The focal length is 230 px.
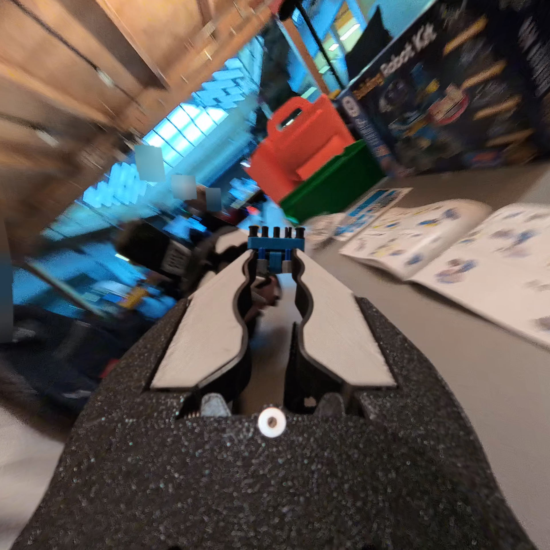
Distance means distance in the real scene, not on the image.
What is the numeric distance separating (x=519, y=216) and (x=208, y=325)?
1.044ft

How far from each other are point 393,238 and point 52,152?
5.854 metres

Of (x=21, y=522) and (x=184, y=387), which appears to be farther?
(x=21, y=522)

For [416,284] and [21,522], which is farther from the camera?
[416,284]

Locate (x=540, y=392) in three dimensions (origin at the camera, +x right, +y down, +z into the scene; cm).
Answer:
(16.5, 7.3, 14.4)

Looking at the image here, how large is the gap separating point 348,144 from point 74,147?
563.6cm

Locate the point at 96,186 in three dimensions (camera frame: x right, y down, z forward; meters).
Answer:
(-3.757, -1.865, 4.853)

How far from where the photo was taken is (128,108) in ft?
14.476

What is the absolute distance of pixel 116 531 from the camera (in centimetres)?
3.8

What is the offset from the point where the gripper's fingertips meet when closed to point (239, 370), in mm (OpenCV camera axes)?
(-10, 45, -81)

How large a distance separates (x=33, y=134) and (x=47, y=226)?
1907 mm

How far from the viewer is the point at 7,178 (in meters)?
3.666

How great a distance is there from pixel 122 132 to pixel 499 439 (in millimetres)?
5897

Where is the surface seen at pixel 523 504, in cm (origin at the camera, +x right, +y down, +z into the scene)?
(12.8, 11.8, 11.9)

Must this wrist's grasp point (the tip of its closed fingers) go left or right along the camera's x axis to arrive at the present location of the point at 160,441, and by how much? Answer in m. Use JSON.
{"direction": "left", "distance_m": 0.023}

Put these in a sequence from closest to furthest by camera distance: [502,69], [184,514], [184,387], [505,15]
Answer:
[184,514], [184,387], [505,15], [502,69]

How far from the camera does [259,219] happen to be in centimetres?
149.1

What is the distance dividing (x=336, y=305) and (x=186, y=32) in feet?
19.385

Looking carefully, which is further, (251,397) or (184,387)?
(251,397)

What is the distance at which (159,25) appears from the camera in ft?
11.408

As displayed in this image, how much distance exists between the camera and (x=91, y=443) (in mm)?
52

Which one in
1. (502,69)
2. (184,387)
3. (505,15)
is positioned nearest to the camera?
(184,387)

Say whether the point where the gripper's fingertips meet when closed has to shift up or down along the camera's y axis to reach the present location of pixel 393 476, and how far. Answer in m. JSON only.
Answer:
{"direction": "down", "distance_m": 0.053}

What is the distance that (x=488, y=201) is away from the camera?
298mm

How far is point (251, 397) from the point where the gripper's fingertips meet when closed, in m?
0.235

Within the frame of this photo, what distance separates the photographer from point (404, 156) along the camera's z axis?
476 millimetres

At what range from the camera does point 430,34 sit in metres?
0.275
